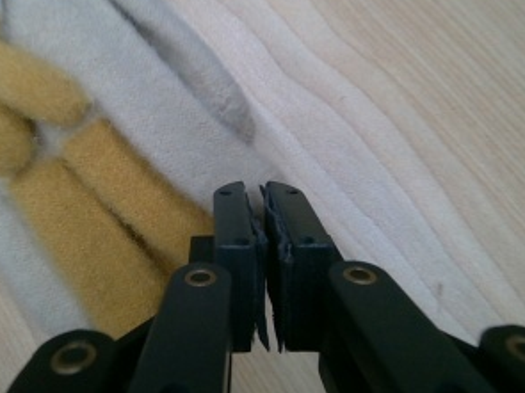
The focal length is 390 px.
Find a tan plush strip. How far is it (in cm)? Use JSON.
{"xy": [155, 210], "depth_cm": 9.6}
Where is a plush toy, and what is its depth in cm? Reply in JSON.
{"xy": [98, 111], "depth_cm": 11.9}
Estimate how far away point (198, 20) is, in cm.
14.9
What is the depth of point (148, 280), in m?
0.092
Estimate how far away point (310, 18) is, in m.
0.152
